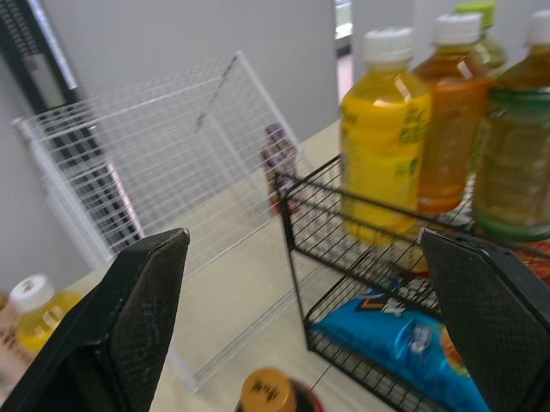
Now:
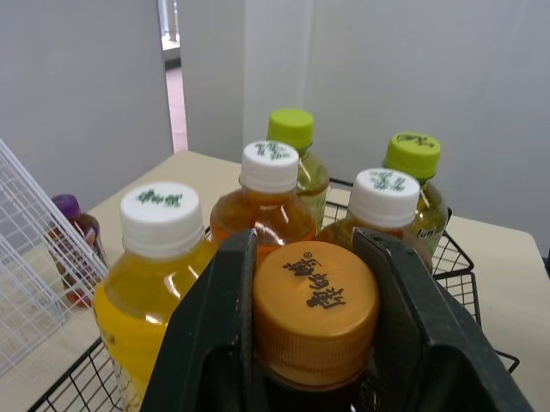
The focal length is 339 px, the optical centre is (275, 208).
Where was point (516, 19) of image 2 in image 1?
out of view
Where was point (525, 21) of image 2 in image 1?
out of view
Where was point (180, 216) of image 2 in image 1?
[402, 33]
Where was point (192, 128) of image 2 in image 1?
hidden
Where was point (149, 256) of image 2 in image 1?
[381, 64]
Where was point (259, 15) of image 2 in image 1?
out of view
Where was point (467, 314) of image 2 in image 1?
on the gripper
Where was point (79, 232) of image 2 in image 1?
[286, 149]
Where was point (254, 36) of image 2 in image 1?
out of view
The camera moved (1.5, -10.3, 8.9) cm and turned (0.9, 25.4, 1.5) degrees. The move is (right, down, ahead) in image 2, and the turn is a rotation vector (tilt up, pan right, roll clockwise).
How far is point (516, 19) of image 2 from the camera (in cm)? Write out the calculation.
In image 1: out of view, so can't triangulate
Estimated depth: about 87.0 cm
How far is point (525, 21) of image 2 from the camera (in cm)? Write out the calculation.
In image 1: out of view, so can't triangulate
Estimated depth: about 86.7 cm
